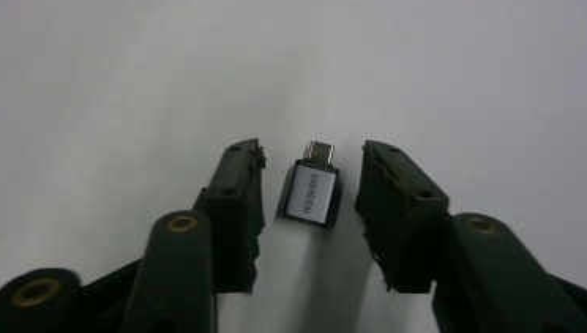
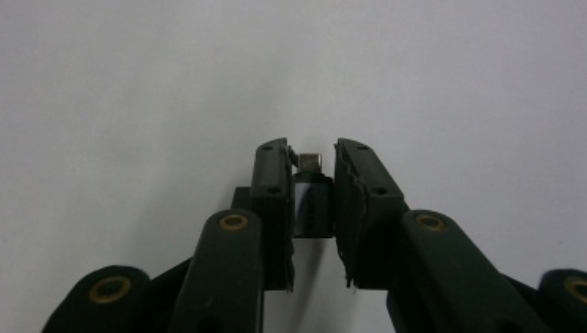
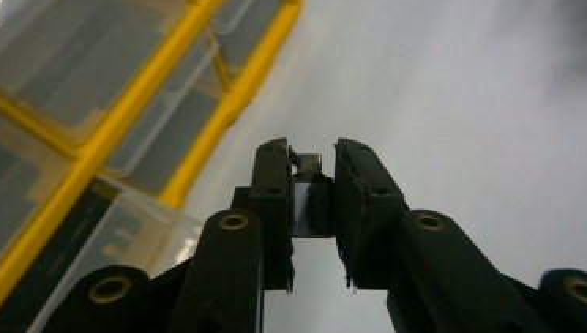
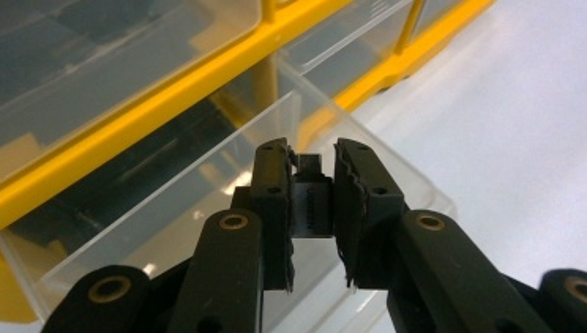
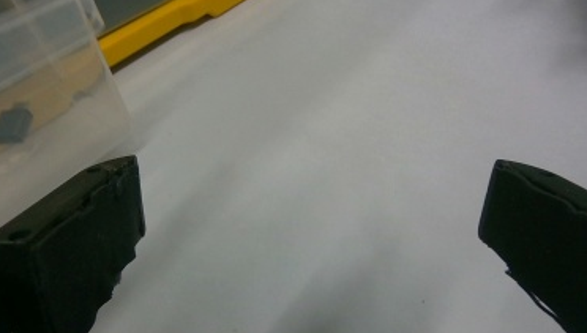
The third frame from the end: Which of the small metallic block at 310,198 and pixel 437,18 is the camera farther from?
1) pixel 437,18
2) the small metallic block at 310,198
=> 1
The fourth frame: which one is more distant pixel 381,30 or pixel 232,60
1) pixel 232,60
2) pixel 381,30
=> 2
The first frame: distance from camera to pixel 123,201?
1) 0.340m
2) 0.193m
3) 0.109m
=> 3
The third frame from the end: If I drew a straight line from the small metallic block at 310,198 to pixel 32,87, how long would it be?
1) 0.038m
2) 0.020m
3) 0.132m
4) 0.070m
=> 3
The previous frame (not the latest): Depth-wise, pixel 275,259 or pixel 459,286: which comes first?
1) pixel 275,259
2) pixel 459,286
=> 2
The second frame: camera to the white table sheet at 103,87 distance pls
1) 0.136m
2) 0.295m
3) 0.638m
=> 1
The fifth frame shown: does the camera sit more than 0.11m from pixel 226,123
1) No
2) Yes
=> 2
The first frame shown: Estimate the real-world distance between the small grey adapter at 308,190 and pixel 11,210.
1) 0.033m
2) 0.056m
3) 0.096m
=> 3
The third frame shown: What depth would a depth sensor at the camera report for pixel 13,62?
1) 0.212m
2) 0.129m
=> 2
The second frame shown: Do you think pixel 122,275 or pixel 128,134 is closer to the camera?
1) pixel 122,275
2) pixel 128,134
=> 1
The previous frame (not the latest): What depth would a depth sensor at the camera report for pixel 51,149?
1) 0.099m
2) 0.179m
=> 1
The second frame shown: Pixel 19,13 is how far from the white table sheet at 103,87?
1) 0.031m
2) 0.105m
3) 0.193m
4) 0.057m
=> 4
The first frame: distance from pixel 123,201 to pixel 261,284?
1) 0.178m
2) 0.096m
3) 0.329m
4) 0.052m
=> 4
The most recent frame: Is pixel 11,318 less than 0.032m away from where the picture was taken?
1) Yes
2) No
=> 2
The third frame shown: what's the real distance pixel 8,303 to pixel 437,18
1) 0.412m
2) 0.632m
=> 1
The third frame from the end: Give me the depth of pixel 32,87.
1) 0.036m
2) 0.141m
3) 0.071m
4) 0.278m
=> 2
